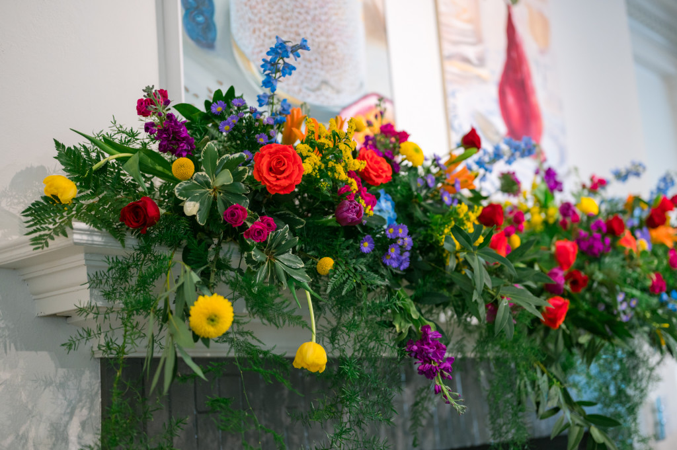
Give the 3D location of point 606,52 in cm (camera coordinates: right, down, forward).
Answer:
(139, -89, 298)

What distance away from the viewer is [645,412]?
2.58 meters

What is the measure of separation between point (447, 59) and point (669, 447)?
209cm

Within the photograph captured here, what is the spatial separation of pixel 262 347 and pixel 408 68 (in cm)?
115

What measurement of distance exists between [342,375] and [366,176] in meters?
0.39

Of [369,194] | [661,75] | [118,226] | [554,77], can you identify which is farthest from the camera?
[661,75]

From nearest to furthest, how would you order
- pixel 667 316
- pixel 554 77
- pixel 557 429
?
pixel 557 429, pixel 667 316, pixel 554 77

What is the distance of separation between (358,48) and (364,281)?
928mm

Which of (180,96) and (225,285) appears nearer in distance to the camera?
(225,285)

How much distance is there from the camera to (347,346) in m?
1.10

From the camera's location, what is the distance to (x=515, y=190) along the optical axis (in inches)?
67.4

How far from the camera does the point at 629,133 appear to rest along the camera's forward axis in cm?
297

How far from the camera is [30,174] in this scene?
40.7 inches

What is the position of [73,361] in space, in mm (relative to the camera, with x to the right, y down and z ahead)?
(-475, 244, 1032)

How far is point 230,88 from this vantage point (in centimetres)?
108

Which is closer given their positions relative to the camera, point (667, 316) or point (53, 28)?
point (53, 28)

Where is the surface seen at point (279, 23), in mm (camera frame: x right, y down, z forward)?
(-158, -544, 1552)

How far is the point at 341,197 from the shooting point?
1056mm

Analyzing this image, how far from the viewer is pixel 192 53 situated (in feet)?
4.39

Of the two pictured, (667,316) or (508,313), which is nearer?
(508,313)

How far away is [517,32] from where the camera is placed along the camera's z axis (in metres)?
2.45

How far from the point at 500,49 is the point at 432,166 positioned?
1.20 m

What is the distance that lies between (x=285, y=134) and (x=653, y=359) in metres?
2.09
